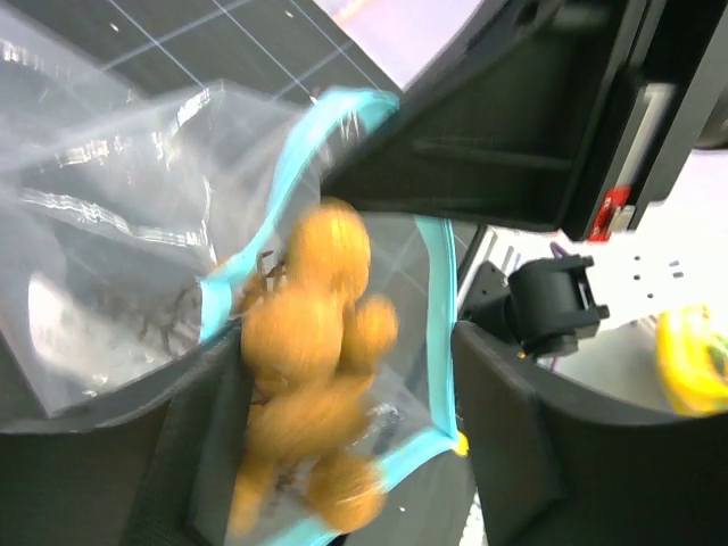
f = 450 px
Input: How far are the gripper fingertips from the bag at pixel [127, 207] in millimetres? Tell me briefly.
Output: 281 mm in a straight line.
